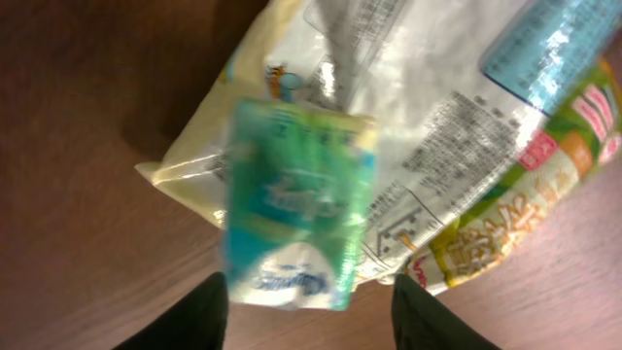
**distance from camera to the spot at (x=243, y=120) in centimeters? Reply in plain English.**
The depth at the spot at (x=243, y=120) is 10cm.

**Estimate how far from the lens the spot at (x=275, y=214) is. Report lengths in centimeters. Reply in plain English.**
From the lens, the spot at (x=275, y=214) is about 10cm away.

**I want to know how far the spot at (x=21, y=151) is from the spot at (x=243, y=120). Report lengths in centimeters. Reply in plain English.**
As the crow flies, the spot at (x=21, y=151) to the spot at (x=243, y=120) is 17cm.

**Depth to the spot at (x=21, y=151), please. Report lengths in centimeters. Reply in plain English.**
Along the camera's viewing axis, the spot at (x=21, y=151) is 18cm out.

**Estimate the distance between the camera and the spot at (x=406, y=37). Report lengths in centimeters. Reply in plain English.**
Relative to the camera, the spot at (x=406, y=37) sits at a depth of 11cm.

